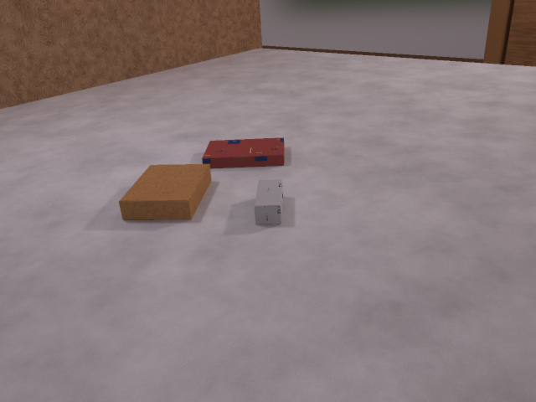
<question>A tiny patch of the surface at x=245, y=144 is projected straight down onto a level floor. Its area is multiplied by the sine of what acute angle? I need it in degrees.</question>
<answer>approximately 90°</answer>
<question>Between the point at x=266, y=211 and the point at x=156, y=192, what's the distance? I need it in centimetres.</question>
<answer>approximately 11.6 cm</answer>
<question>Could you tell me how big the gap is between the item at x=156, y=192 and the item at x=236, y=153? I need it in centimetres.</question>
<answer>approximately 3.6 cm</answer>
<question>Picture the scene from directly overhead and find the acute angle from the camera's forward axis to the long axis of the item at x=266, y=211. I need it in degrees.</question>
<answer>approximately 5°</answer>
